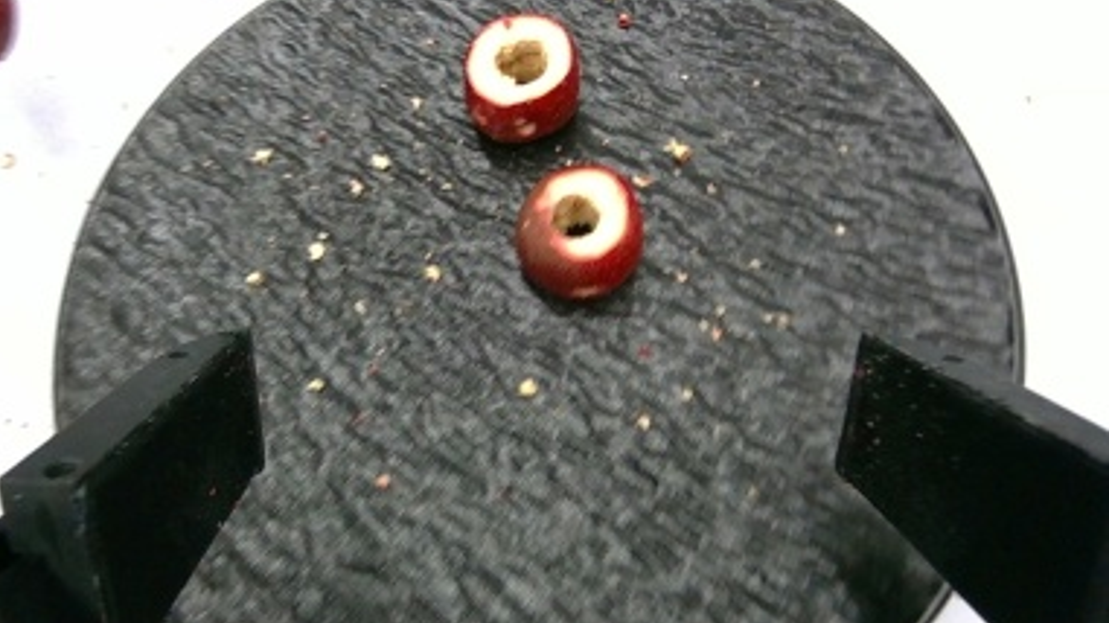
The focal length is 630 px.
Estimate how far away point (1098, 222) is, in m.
0.147
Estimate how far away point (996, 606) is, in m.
0.069
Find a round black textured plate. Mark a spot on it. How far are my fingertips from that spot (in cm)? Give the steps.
Where the fingertips would meet: at (540, 342), depth ≈ 11.2 cm
Round black textured plate: at (621, 516), depth ≈ 12.6 cm
Forward = object depth − fingertip depth = 12.6 − 11.2 = 1.4 cm
Right of the fingertips ≈ 1.7 cm
Down from the fingertips ≈ 3.6 cm
Total distance = √(forward² + right² + down²) = √(1.4² + 1.7² + 3.6²) = 4.2 cm
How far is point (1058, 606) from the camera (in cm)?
6.2
